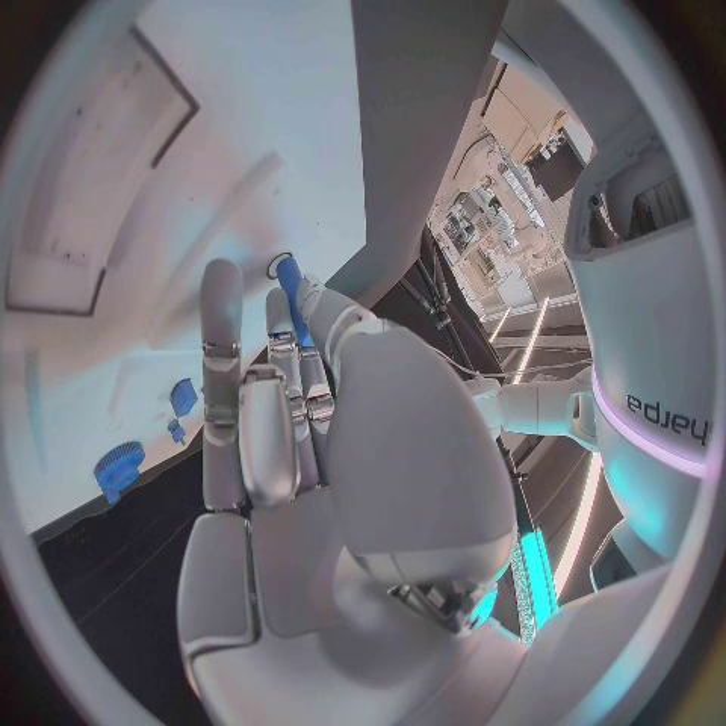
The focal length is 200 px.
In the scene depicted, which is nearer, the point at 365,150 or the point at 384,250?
the point at 365,150

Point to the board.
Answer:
(180,182)

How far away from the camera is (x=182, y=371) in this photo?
0.128 meters

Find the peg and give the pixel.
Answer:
(297,310)

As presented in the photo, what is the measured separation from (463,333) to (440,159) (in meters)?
1.373

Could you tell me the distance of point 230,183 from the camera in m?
0.065

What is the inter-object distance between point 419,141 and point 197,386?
26.9cm

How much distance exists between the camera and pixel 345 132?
86mm

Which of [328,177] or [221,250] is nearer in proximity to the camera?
[221,250]

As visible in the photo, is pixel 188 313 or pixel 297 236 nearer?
pixel 188 313

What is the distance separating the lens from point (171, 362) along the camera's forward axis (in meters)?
0.113

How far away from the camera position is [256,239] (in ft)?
0.335

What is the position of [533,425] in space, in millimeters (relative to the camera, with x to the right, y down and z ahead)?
(371, 105, 325)

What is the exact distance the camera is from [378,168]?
13.2 centimetres

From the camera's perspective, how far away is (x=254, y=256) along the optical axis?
0.111 metres

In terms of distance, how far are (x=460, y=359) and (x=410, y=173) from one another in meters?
0.570

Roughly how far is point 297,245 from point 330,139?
6.8 centimetres

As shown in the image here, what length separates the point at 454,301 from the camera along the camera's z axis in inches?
55.20

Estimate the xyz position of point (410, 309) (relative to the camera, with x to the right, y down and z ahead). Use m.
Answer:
(0.191, -0.150, 0.688)
